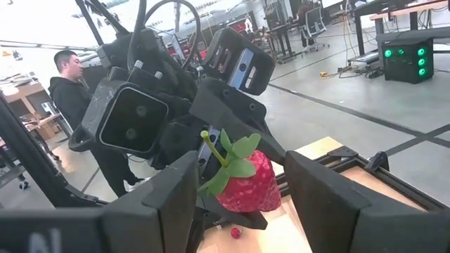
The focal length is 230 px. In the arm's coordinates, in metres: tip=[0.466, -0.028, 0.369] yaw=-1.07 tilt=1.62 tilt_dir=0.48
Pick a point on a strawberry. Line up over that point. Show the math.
Strawberry: at (242, 185)
Going straight down, the gripper lands at: (247, 164)
Gap right in the image: about -0.004 m
Gap up in the image: about -0.008 m
Image right, in the arm's axes = (cos(yaw), sin(yaw)) = (cos(-1.07), sin(-1.07)) = (0.480, -0.877)
Image up, in the arm's axes = (-sin(yaw), cos(yaw)) = (0.877, 0.480)
Move = gap right * image right + gap up * image up = -0.004 * (0.480, -0.877) + (-0.008) * (0.877, 0.480) = (-0.009, 0.000) m
New position = tip + move = (0.466, -0.028) + (-0.009, 0.000) = (0.457, -0.028) m
Length of the move = sqrt((-0.009)^2 + 0.000^2) = 0.009 m
Already lined up (within 0.02 m)? 0.009 < 0.02, so yes
